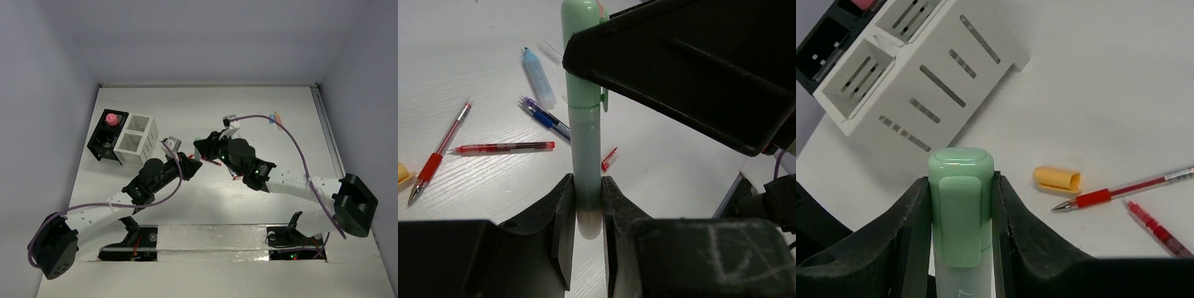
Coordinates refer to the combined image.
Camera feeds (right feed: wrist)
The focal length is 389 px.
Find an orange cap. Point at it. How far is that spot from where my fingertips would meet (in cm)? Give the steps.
Where the fingertips would meet: at (962, 187), depth ≈ 14.9 cm
Orange cap: at (1057, 179), depth ≈ 35.0 cm
Ahead = object depth − fingertip depth = 35.0 − 14.9 = 20.1 cm
Right of the fingertips ≈ 7.8 cm
Down from the fingertips ≈ 1.8 cm
Straight-line distance = √(ahead² + right² + down²) = √(20.1² + 7.8² + 1.8²) = 21.6 cm
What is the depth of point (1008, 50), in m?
0.425
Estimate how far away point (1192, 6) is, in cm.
37.3
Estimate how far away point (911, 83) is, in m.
0.369
